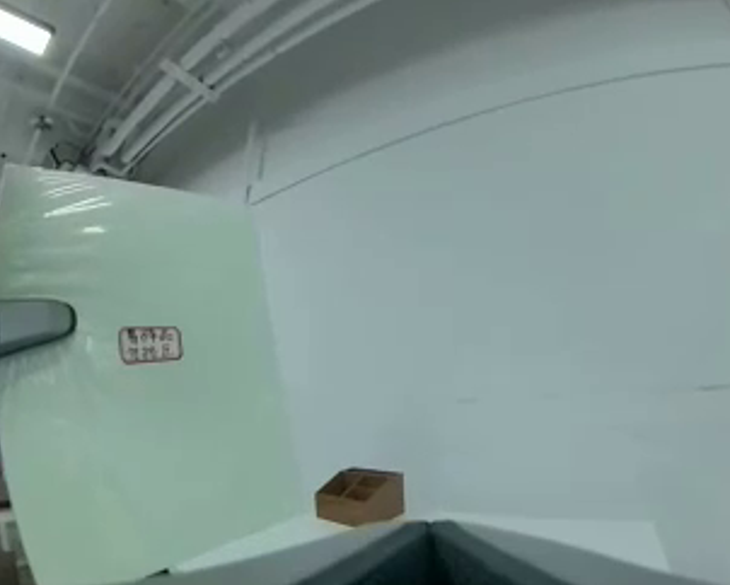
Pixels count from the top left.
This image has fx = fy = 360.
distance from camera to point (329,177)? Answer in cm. 172.6 cm
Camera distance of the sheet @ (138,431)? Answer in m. 0.265 m
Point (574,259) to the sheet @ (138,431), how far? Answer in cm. 112.9 cm
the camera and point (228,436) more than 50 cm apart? No
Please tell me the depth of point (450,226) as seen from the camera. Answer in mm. 1291 mm
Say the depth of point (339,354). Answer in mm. 1459 mm
